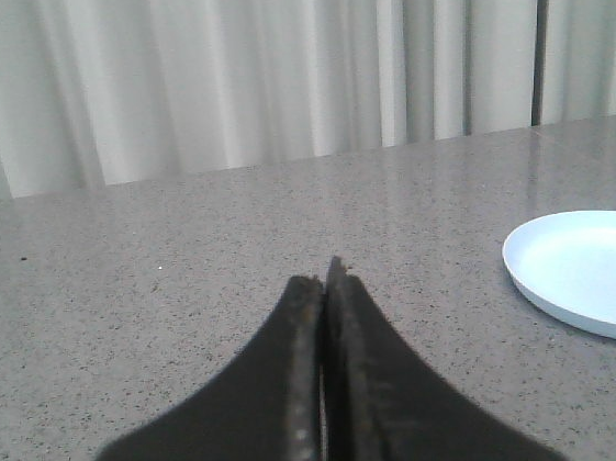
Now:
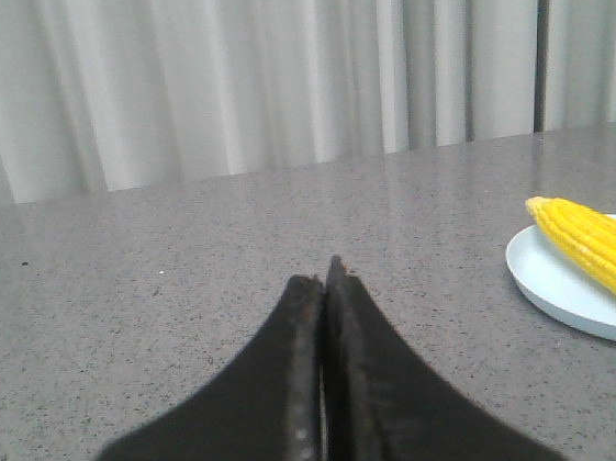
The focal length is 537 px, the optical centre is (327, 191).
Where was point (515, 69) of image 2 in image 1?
[513, 63]
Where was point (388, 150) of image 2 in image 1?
[386, 144]
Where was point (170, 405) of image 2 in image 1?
[170, 402]
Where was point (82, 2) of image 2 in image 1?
out of view
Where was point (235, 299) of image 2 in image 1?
[233, 295]
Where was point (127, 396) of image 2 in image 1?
[128, 393]
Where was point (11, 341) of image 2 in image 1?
[11, 338]
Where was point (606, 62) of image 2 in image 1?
[604, 55]
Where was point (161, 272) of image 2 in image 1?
[160, 268]
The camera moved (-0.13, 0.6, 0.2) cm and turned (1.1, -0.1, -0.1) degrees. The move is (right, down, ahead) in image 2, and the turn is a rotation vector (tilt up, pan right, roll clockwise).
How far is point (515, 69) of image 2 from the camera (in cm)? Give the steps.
Match in image 1: (513, 63)
Lens distortion: small
Without the rotation = (513, 63) rotated by (-1.1, 0.1, 0.1) degrees = (513, 74)
Parallax in y = 74 − 69 = 5 px, too small to triangulate
Depth ≈ 82.4 cm
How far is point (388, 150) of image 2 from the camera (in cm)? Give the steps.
Match in image 1: (386, 144)
Lens distortion: small
Without the rotation = (386, 144) rotated by (-1.1, 0.1, 0.1) degrees = (387, 154)
Parallax in y = 154 − 150 = 4 px, too small to triangulate
Depth ≈ 83.6 cm
